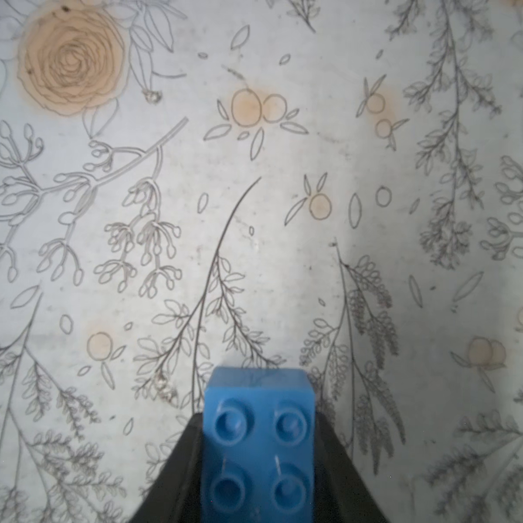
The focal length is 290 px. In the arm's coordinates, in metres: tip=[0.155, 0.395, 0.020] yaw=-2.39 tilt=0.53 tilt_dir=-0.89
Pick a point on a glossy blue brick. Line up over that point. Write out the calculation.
Glossy blue brick: pixel (260, 456)
Spot straight below the gripper: (259, 428)
Offset right in the picture ≈ 0.000 m
Offset up in the picture ≈ 0.000 m
Picture right, in the arm's axes = (cos(yaw), sin(yaw)) = (cos(-2.39), sin(-2.39)) = (-0.731, -0.683)
Picture up, in the arm's axes = (-sin(yaw), cos(yaw)) = (0.683, -0.731)
Move = offset right × picture right + offset up × picture up = 0.000 × (-0.731, -0.683) + 0.000 × (0.683, -0.731) = (0.000, 0.000) m
Goal = tip + move = (0.155, 0.395) + (0.000, 0.000) = (0.155, 0.395) m
Length of the move = √(0.000² + 0.000²) = 0.000 m
Already lined up (within 0.02 m)? 0.000 < 0.02, so yes
